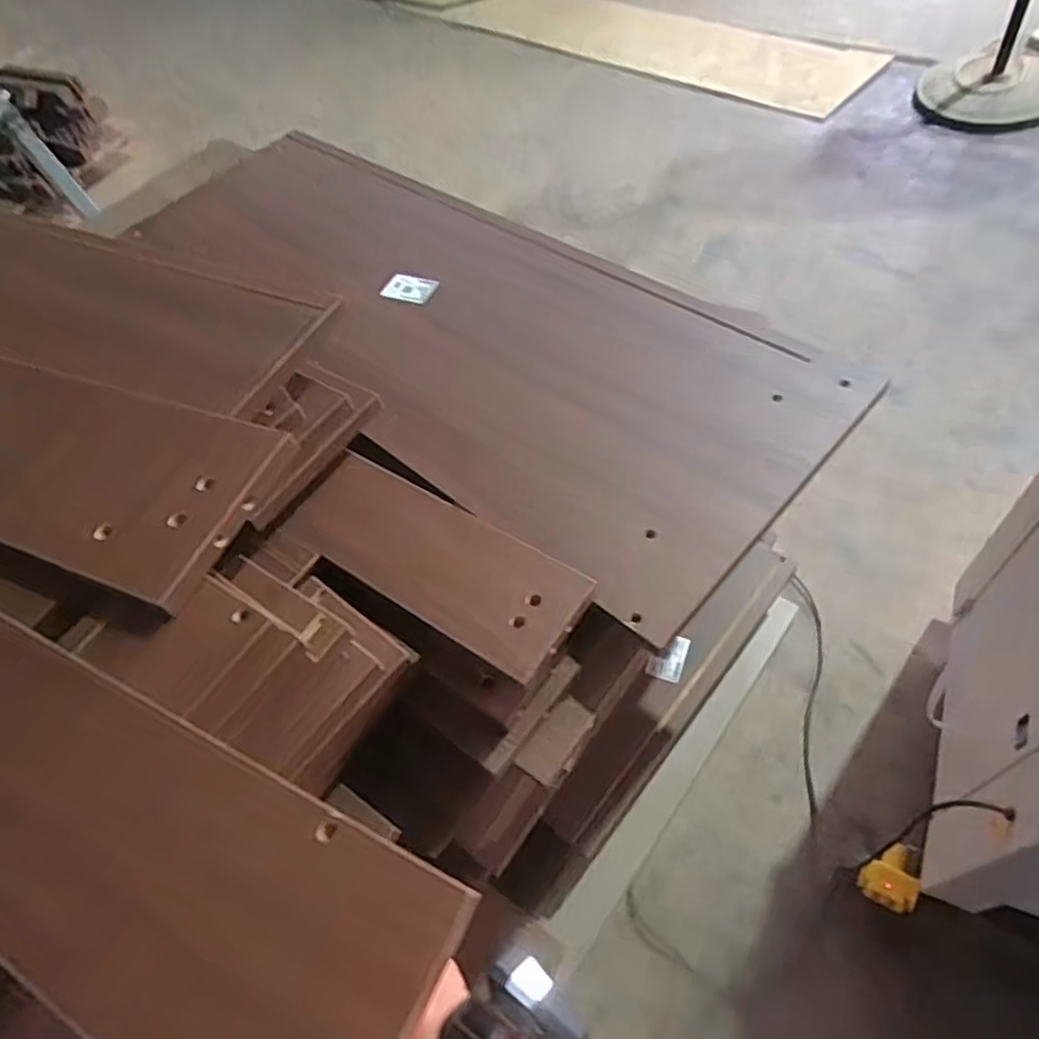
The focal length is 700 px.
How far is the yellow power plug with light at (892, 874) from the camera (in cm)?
109.5
